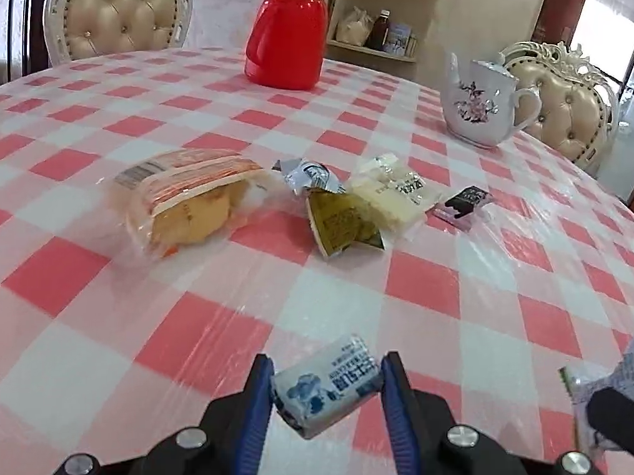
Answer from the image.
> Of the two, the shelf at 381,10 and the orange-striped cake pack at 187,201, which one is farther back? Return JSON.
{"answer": "shelf"}
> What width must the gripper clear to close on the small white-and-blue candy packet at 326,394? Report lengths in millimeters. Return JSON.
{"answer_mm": 22}
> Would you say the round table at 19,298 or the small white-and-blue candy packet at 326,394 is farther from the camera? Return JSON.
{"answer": "round table"}
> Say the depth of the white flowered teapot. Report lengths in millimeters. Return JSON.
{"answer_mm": 549}
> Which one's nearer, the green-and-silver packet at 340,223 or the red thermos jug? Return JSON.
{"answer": "green-and-silver packet"}
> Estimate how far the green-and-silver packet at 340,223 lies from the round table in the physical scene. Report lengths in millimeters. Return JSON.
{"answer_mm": 215}
